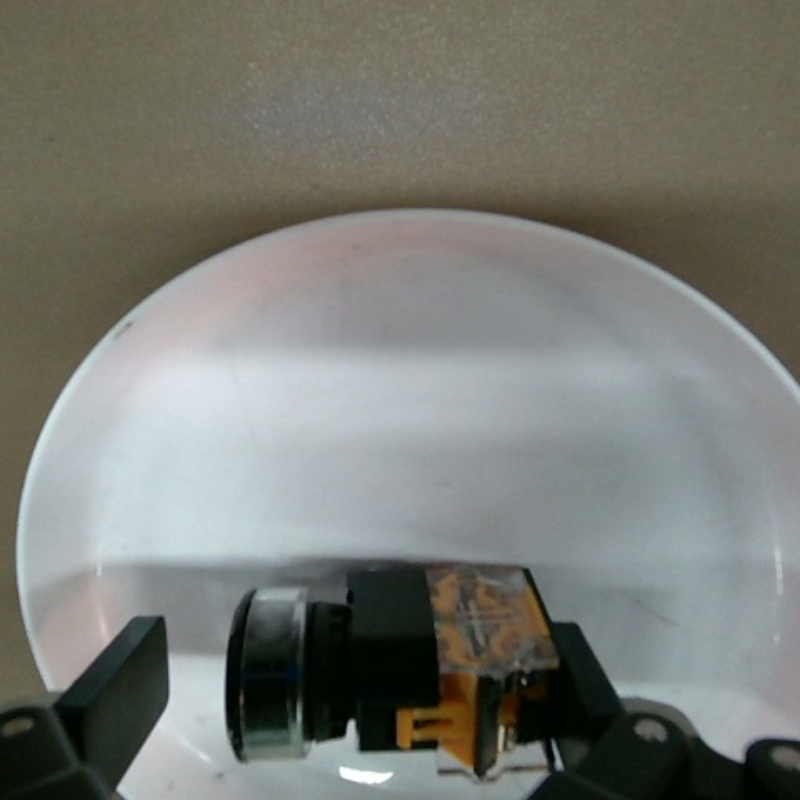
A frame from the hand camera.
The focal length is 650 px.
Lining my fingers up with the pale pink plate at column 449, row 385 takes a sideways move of 21 millimeters to the right.
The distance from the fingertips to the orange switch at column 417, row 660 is 42 millimeters.
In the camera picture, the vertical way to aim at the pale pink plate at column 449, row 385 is up.
